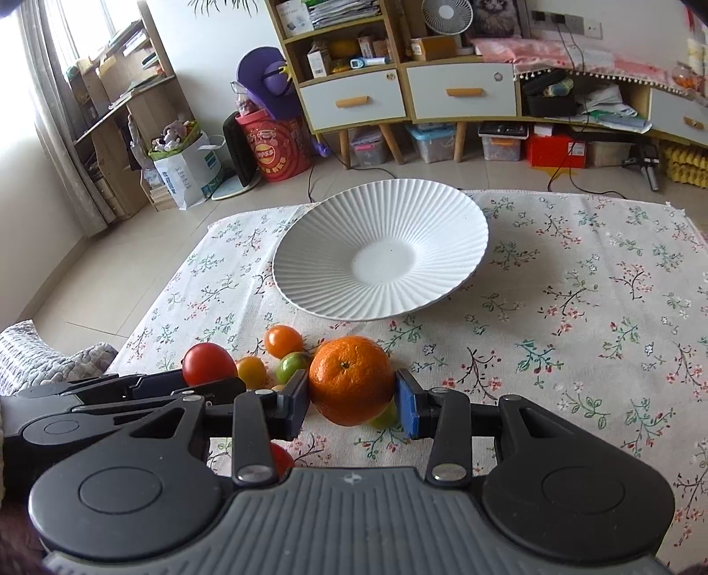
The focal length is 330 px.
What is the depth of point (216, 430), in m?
0.088
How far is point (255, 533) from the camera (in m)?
0.040
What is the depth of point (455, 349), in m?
0.248
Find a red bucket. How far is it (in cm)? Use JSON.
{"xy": [278, 146], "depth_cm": 125.5}
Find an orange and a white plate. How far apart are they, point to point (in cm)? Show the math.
Orange: at (352, 380), depth ≈ 12.4 cm
White plate: at (382, 250), depth ≈ 34.2 cm
Difference across the image ≈ 8.9 cm
Depth difference = 34.2 − 12.4 = 21.8 cm
Distance = √(difference across the image² + depth difference²) = √(8.9² + 21.8²) = 23.5 cm
